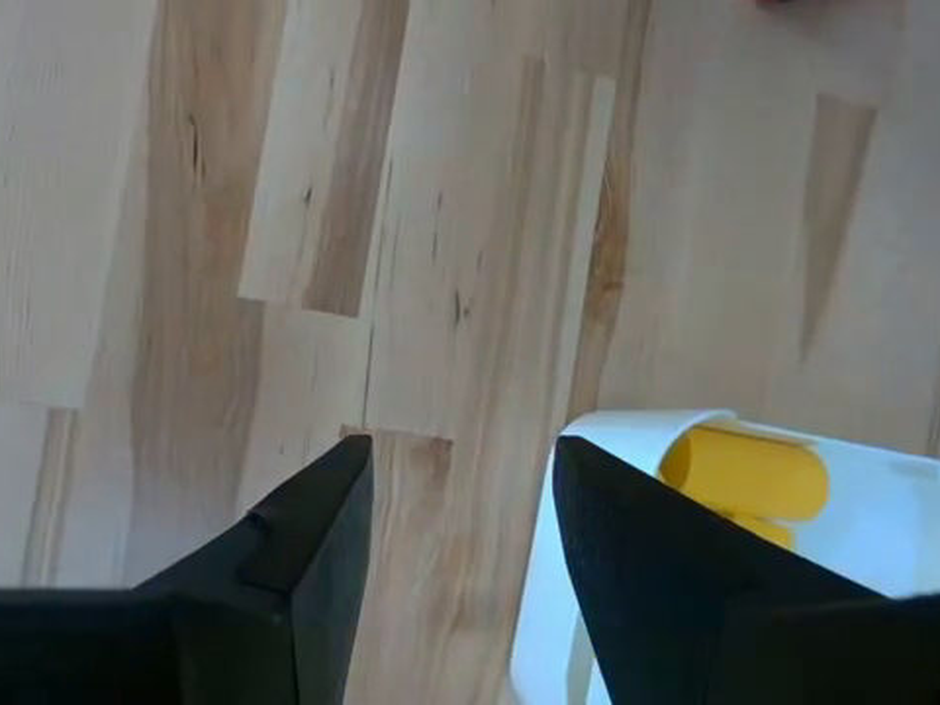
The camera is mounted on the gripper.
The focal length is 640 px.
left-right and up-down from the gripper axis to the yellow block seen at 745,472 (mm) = right 111 and down 64
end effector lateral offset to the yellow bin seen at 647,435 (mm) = right 58
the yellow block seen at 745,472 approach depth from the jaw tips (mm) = 108
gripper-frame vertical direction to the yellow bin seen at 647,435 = down
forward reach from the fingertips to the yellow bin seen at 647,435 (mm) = 72
